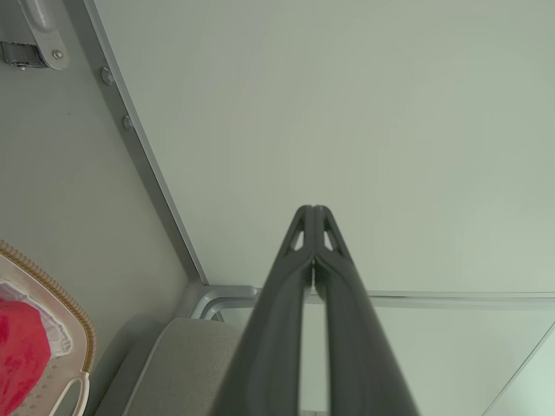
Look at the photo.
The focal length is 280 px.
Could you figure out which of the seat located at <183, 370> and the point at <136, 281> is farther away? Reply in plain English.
The point at <136, 281>.
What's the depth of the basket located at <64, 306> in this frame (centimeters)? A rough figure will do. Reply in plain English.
The depth is 40 cm.
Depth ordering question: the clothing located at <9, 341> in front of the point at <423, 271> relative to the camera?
Yes
